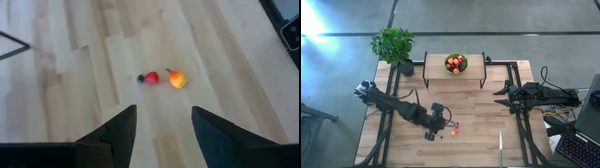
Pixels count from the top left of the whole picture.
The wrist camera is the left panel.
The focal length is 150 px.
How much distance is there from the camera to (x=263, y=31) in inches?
10.50

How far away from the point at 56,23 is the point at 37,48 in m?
0.077

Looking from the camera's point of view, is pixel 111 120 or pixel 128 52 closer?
pixel 111 120

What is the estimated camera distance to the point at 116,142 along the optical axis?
64 mm

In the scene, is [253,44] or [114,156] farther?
[253,44]

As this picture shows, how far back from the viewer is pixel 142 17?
326 mm

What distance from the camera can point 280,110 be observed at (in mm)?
237

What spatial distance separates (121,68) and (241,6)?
0.260m

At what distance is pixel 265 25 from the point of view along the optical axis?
0.268 metres

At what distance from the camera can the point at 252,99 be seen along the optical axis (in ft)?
0.814

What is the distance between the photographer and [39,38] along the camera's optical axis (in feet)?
1.230

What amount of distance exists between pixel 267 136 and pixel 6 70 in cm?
57.1

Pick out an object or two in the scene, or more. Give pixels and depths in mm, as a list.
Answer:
- red berry [150, 77]: 274 mm
- orange fruit [177, 79]: 257 mm

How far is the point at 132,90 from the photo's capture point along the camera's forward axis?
29.5 cm

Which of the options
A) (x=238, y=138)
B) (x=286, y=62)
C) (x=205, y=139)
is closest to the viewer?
(x=238, y=138)

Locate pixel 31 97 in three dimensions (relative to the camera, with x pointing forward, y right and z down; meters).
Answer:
(0.341, -0.272, 0.027)

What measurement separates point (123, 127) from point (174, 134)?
207 millimetres

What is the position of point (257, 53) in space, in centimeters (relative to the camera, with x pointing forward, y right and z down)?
(26.1, 18.6, -5.5)
